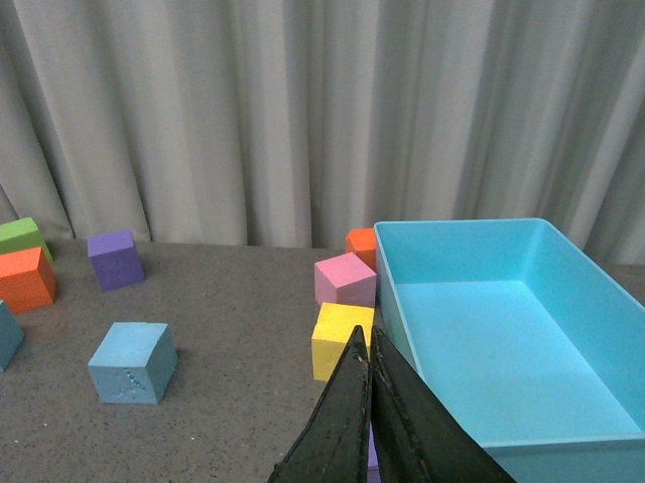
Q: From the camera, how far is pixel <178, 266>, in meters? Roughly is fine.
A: 0.63 m
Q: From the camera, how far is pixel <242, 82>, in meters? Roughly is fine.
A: 0.57 m
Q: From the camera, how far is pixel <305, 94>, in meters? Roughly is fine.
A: 0.57 m
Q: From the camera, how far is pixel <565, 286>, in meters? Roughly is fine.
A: 0.49 m
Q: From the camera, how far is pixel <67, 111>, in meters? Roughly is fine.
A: 0.57 m
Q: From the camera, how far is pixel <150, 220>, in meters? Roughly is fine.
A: 0.70 m
